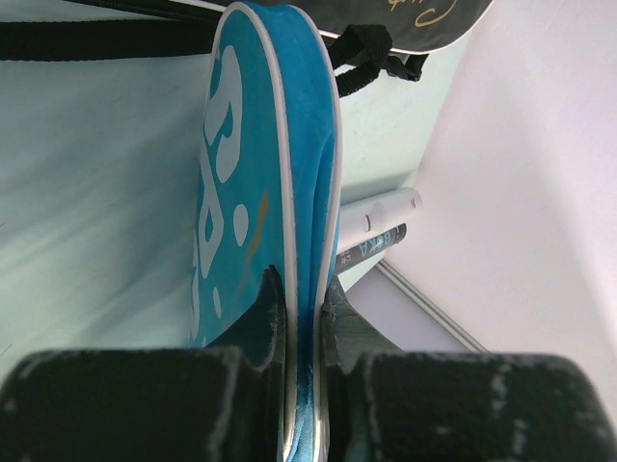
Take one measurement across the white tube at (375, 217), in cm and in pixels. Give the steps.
True size ≈ 6.1 cm
Edges: (367, 198), (382, 232)
Size in pixels = √((382 − 367)² + (232 − 198)²) = 37 px
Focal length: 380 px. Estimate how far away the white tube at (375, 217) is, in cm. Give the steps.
Depth = focal length × true size ÷ size in pixels = 380 × 6.1 ÷ 37 = 62.6 cm
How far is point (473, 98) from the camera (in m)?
0.585
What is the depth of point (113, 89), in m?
0.217
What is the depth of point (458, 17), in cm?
40.6
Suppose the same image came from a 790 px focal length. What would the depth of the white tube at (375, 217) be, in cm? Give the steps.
Depth = focal length × true size ÷ size in pixels = 790 × 6.1 ÷ 37 = 130.2 cm
